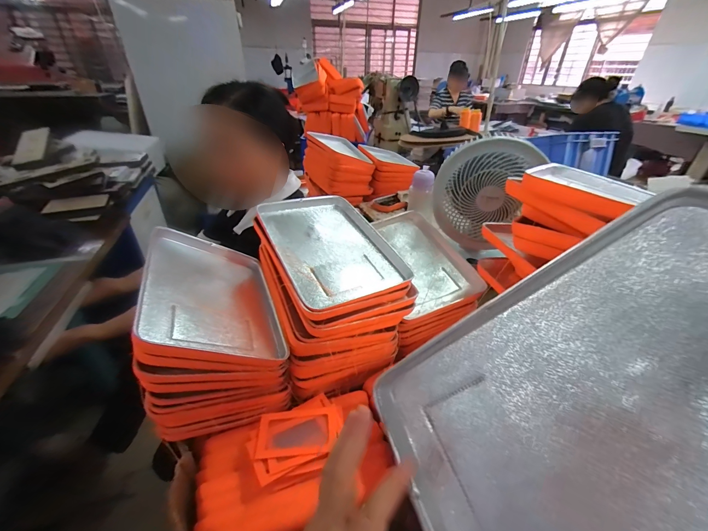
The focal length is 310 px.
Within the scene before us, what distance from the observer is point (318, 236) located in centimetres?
54.6

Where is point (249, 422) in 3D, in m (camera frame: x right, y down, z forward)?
(-0.149, 0.224, 0.440)

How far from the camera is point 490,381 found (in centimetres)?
23.0

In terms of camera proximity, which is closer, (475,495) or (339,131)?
(475,495)

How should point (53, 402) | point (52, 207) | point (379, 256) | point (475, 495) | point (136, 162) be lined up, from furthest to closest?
1. point (136, 162)
2. point (53, 402)
3. point (52, 207)
4. point (379, 256)
5. point (475, 495)

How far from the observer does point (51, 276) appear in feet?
2.336

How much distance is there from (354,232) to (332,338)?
0.217 meters

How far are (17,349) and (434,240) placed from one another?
2.591 feet

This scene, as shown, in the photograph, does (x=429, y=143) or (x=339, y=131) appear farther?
(x=339, y=131)

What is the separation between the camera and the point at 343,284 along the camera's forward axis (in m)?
0.467

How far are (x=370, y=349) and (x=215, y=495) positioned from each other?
0.264m

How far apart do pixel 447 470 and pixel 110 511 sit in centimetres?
114.3

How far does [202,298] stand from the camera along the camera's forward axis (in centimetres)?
44.2

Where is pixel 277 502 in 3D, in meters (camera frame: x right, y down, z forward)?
(-0.094, 0.290, 0.377)

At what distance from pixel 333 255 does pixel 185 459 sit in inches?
13.52

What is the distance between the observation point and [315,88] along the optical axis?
72.53 inches

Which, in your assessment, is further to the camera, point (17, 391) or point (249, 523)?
point (17, 391)

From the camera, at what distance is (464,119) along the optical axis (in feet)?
4.941

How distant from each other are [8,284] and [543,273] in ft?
3.280

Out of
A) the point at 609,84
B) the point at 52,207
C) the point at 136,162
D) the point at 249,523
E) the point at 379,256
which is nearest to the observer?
the point at 249,523

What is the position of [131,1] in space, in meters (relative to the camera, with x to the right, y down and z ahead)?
(-1.297, -1.540, 1.796)

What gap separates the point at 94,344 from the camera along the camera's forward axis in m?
0.981

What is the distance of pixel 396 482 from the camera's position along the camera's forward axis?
0.714 feet
